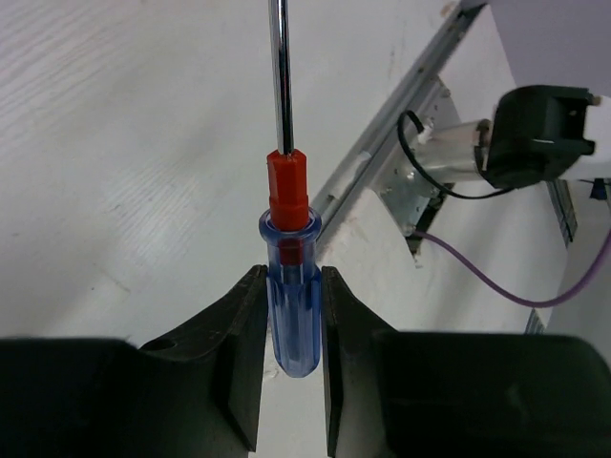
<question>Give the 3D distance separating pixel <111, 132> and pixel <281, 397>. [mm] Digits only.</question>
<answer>246</answer>
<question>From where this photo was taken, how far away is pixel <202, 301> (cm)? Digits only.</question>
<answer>27.7</answer>
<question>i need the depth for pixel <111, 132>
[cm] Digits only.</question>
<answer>23.1</answer>
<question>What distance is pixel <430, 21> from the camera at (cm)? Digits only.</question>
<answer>46.9</answer>
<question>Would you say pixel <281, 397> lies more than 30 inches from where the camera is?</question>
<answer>No.</answer>
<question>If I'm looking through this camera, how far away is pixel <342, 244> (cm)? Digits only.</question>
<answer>36.5</answer>
